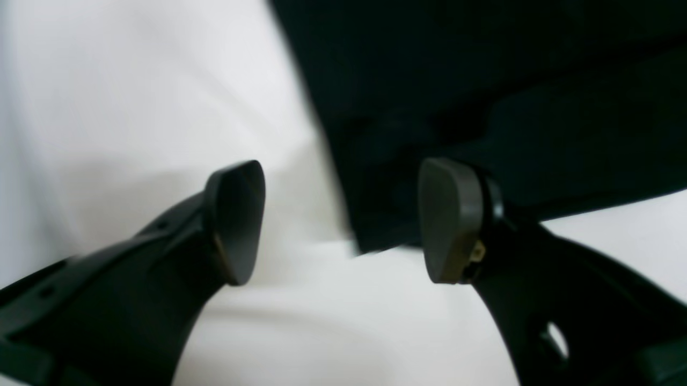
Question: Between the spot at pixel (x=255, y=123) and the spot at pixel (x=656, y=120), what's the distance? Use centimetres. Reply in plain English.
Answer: Best guess: 23.9 cm.

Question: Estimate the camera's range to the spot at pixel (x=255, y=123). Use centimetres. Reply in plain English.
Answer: It's about 20.9 cm away.

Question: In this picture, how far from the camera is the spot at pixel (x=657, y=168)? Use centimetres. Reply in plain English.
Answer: Maybe 15.9 cm.

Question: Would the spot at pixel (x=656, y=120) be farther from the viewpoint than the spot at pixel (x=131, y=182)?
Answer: no

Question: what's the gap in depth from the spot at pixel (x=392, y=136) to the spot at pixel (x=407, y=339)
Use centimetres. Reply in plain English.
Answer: Roughly 3.7 cm.

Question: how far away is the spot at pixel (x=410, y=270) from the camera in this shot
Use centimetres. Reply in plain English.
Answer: The spot at pixel (x=410, y=270) sits about 21.2 cm away.

